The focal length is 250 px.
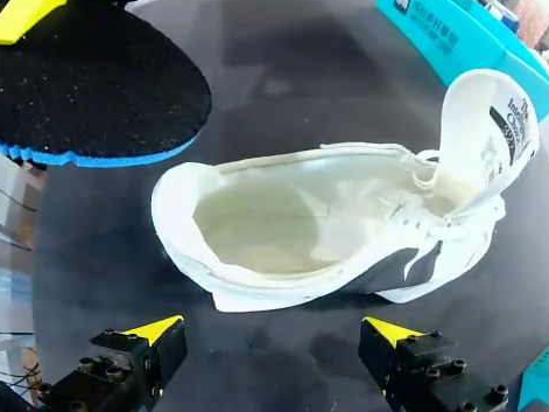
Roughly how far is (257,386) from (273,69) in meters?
0.361

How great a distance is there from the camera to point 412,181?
12.7 cm

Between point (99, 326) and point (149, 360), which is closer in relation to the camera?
point (149, 360)

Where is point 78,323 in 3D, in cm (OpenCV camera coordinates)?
(-21.3, 11.9, 17.7)

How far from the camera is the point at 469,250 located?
0.151 meters

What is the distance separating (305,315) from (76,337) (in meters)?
0.249

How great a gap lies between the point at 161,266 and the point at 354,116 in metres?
0.262

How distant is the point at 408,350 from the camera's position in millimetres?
64

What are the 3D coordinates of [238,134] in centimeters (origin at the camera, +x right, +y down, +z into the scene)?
(-3.8, -7.7, 25.4)

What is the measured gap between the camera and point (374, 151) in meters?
0.116

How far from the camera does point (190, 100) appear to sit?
9.0 cm

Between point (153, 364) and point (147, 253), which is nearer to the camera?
point (153, 364)

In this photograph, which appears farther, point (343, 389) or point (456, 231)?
point (343, 389)

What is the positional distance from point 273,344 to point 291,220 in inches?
4.17

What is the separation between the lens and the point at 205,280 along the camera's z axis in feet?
0.361

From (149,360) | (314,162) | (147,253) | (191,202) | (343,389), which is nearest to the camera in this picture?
(149,360)

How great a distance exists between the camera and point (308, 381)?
0.166 meters

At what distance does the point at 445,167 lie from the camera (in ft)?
0.375

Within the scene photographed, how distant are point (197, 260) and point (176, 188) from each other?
0.106ft

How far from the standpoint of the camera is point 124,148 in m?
0.063

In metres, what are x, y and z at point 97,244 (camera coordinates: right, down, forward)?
(-0.190, 0.036, 0.210)

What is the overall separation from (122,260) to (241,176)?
0.535 ft

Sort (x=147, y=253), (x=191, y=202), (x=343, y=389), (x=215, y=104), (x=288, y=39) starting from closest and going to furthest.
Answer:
(x=191, y=202)
(x=343, y=389)
(x=147, y=253)
(x=215, y=104)
(x=288, y=39)
